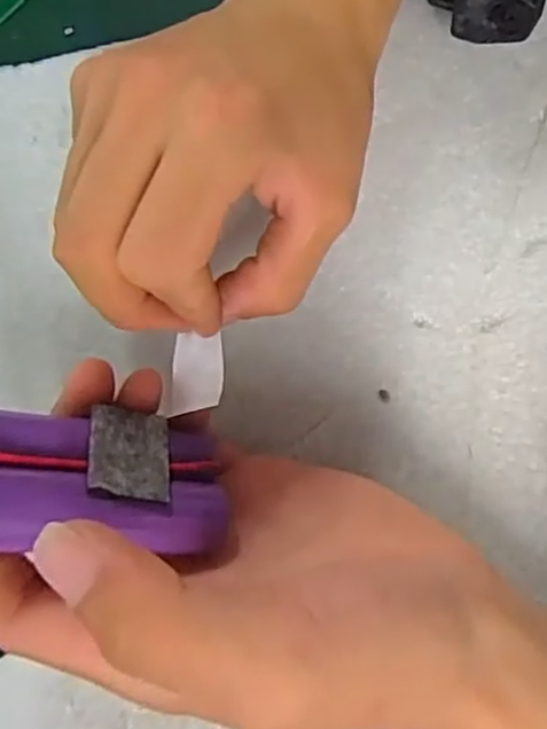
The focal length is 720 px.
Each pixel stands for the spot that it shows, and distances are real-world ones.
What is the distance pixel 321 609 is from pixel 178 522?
0.05 metres

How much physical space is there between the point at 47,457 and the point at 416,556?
0.316 feet

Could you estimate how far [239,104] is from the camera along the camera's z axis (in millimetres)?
165

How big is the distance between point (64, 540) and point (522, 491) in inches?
5.91

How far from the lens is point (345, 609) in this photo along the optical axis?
16.1 cm

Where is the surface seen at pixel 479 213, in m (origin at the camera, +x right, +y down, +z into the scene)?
(0.074, -0.054, 0.245)

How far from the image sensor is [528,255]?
0.799ft

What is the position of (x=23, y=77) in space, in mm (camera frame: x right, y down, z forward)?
(-88, -104, 255)

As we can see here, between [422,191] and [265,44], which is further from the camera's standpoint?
[422,191]

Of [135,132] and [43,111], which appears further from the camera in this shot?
[43,111]

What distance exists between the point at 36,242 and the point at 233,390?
0.08 metres

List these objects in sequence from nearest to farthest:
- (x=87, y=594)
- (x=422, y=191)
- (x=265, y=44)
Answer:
1. (x=87, y=594)
2. (x=265, y=44)
3. (x=422, y=191)

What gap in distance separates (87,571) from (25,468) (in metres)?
0.04

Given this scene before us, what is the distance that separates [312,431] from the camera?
0.820ft

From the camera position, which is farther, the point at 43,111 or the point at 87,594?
the point at 43,111

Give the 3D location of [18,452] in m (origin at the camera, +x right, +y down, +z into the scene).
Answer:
(-0.060, 0.019, 0.190)

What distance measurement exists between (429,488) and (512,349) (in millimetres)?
55

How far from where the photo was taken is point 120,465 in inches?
7.73

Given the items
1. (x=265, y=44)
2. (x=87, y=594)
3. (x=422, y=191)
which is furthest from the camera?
(x=422, y=191)

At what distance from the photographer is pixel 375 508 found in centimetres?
22.0

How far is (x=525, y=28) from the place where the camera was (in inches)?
8.46

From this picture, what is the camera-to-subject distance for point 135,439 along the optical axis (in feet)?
0.67

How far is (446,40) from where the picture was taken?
9.74 inches
